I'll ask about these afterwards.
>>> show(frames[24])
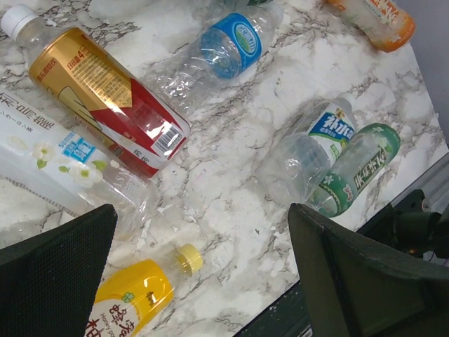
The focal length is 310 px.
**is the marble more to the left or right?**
right

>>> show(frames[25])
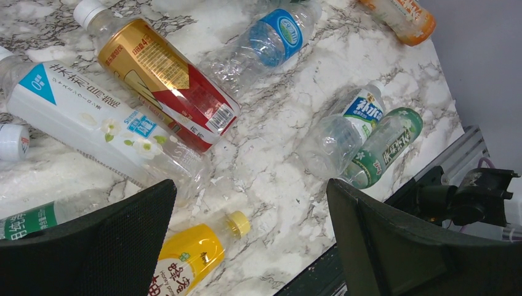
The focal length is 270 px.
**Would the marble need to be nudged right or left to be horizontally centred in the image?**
left

